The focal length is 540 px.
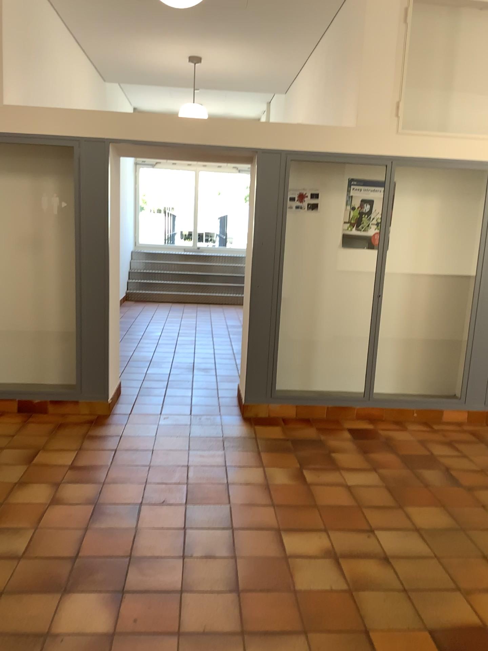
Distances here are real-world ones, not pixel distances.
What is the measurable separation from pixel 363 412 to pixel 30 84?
13.0 feet

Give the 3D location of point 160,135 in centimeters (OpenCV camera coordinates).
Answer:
(-64, -141, 417)

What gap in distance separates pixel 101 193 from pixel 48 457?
77.4 inches

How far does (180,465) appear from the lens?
3.64 m

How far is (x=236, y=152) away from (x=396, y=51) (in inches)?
56.5

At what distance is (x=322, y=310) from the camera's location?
4848mm

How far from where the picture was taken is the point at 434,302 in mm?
4910

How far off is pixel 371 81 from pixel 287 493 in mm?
3120

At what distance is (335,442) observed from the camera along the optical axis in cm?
414

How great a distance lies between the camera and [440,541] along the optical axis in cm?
288

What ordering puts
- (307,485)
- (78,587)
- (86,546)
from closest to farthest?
(78,587), (86,546), (307,485)

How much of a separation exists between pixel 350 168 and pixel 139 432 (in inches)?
110

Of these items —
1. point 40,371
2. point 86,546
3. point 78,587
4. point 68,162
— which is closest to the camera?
point 78,587

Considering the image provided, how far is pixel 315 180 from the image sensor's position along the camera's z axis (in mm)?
4633

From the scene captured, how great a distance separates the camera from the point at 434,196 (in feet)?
15.7

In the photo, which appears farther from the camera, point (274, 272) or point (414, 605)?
point (274, 272)

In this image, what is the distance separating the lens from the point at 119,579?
2.44m

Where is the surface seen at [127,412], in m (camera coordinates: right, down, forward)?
(-0.97, 0.79, 4.55)

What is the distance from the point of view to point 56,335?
470 cm

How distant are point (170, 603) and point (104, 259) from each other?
8.69 feet

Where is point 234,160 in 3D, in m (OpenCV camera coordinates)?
(-0.08, -1.31, 4.48)

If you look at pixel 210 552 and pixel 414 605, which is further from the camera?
pixel 210 552

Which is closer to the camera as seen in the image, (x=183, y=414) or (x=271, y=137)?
(x=271, y=137)
